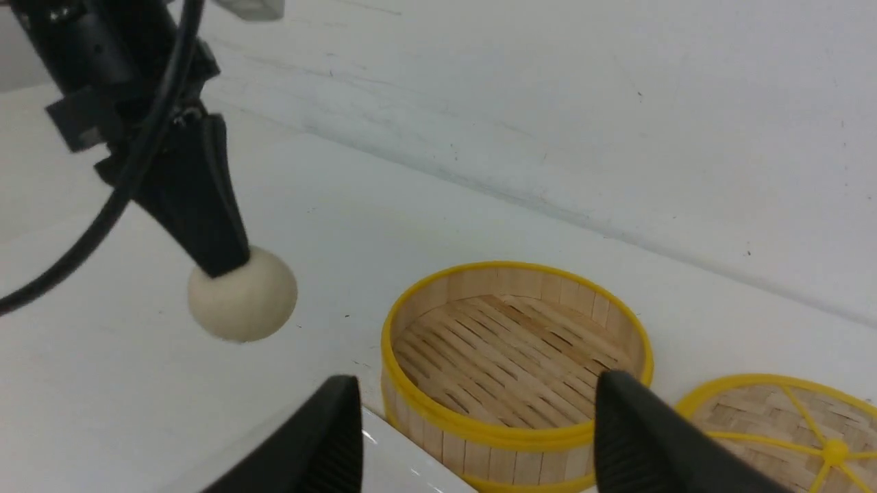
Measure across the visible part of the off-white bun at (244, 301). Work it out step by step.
True span ≈ 4.0 cm
Opposite edges: (233, 270), (258, 339)
Span in pixels = √((258 - 233)² + (339 - 270)²) = 73 px
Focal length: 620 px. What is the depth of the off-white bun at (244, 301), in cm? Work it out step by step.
Distance = focal length × true span / span in pixels = 620 × 4.0 / 73 = 34.0 cm
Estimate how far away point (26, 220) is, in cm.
81.3
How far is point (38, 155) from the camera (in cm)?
100.2
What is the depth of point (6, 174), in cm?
93.8
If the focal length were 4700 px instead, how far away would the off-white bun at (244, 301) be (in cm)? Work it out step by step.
Distance = focal length × true span / span in pixels = 4700 × 4.0 / 73 = 257.5 cm
